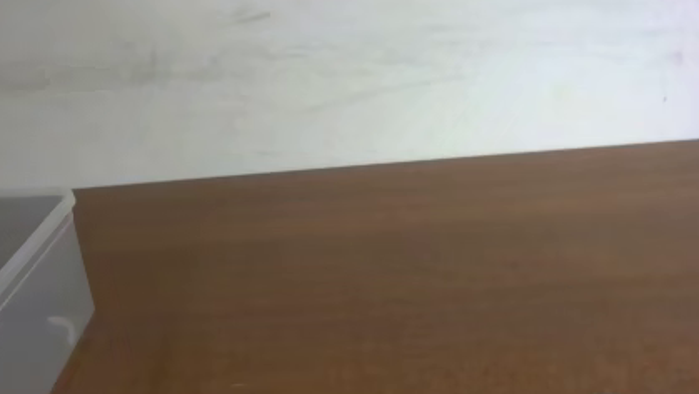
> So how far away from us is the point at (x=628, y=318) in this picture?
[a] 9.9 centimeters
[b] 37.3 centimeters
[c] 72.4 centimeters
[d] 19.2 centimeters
b
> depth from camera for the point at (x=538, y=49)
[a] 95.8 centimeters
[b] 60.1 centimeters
b
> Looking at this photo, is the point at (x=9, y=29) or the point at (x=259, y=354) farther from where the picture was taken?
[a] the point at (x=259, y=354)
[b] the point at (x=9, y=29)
b
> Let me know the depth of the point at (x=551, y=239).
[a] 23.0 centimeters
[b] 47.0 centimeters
b
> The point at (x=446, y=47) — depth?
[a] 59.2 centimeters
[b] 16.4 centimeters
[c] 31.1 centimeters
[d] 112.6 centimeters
a
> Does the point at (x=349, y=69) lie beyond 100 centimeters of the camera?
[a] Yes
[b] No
b
